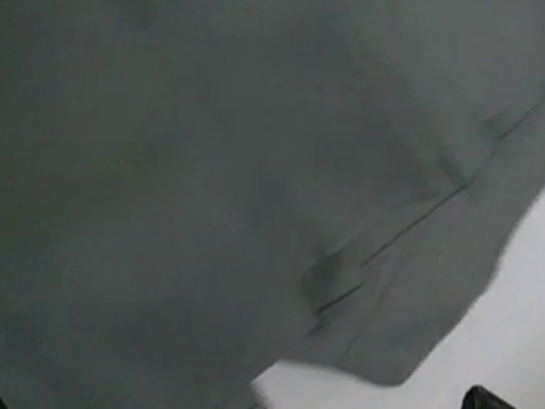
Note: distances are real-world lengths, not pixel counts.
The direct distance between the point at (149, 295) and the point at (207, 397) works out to 42 mm.
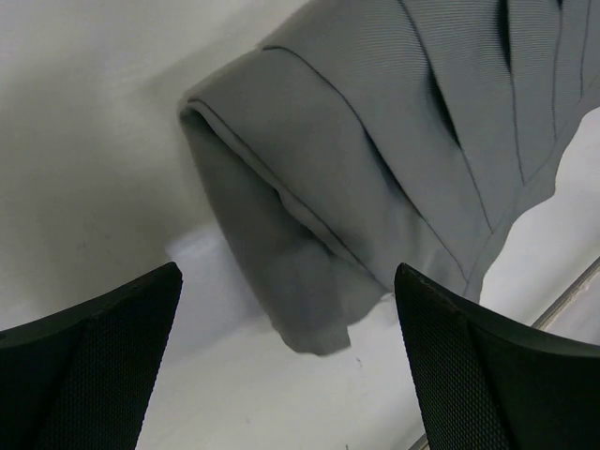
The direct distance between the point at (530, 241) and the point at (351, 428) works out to 234 mm.
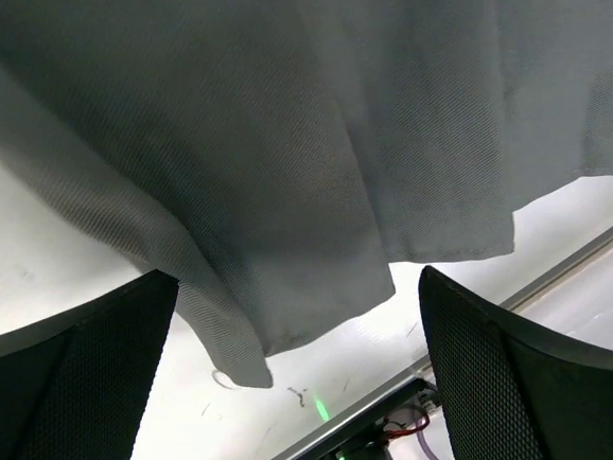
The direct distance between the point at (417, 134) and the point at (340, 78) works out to 34 mm.
